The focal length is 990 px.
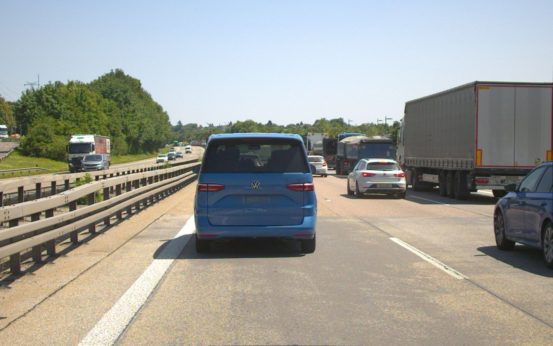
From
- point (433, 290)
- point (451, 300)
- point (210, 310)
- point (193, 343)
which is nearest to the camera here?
point (193, 343)

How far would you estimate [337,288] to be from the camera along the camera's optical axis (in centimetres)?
1143

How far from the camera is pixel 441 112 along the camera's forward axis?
1529 inches

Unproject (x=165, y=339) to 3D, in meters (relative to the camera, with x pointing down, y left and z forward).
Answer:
(1.39, 0.90, 8.14)

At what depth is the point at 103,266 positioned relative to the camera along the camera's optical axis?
547 inches

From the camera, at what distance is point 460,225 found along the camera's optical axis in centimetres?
2153

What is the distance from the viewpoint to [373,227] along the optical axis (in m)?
20.9

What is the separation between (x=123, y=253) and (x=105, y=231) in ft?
11.9

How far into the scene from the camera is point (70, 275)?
12.9m

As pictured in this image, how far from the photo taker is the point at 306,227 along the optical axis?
568 inches

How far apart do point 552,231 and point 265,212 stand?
13.2ft

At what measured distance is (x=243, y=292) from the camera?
435 inches

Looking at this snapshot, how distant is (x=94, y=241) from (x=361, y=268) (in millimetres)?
6241

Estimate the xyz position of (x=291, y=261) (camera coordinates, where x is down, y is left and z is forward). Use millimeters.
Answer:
(1321, -239, 14331)

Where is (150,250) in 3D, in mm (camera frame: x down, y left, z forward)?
(1304, 2019, 15996)

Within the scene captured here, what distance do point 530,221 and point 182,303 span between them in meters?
6.34

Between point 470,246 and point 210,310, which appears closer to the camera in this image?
point 210,310

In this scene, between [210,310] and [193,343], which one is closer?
[193,343]

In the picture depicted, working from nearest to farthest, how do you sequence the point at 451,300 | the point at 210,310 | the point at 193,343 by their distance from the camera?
the point at 193,343, the point at 210,310, the point at 451,300

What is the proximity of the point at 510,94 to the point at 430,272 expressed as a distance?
65.3 feet

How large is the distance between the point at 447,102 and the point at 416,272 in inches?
1008

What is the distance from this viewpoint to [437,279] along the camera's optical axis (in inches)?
483
